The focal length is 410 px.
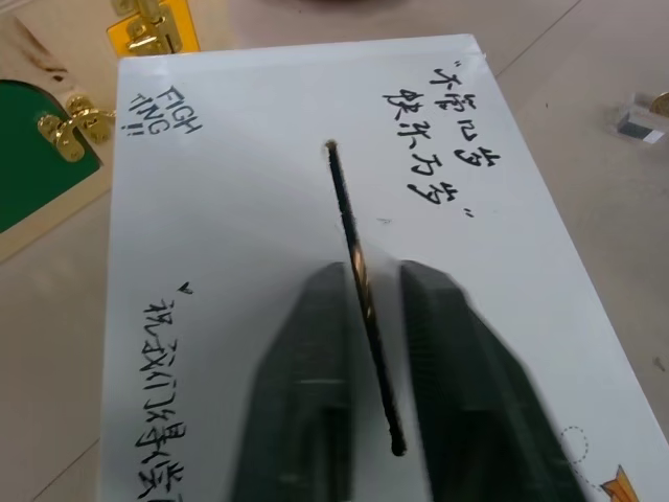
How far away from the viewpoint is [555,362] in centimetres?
10.4

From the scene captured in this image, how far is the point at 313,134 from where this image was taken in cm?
12.4

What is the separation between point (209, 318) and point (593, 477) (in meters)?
0.094

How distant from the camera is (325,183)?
0.379 feet

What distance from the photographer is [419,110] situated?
13.3cm

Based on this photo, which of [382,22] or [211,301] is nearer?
[211,301]

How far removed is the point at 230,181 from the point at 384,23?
29.4 cm

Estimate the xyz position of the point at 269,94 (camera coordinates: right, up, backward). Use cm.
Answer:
(-2.1, 4.9, -12.9)

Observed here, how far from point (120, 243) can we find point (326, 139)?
0.209 ft

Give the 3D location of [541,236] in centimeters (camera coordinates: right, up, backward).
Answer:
(6.0, 0.5, -12.0)

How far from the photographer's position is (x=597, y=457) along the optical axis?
3.73 inches

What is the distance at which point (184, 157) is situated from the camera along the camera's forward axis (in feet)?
0.384

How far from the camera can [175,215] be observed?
0.109m

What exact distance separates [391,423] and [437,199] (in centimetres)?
6.3

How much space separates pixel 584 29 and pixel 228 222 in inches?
15.91

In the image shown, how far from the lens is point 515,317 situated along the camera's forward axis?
10.8 centimetres

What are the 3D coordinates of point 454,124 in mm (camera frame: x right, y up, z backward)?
(38, 41, -132)

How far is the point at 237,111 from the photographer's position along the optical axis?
0.125 metres

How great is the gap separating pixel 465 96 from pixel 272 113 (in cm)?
6.5

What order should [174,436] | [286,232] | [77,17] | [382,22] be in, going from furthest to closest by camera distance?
[382,22] → [77,17] → [286,232] → [174,436]

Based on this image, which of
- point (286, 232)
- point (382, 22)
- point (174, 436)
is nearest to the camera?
point (174, 436)

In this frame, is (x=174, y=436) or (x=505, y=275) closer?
(x=174, y=436)
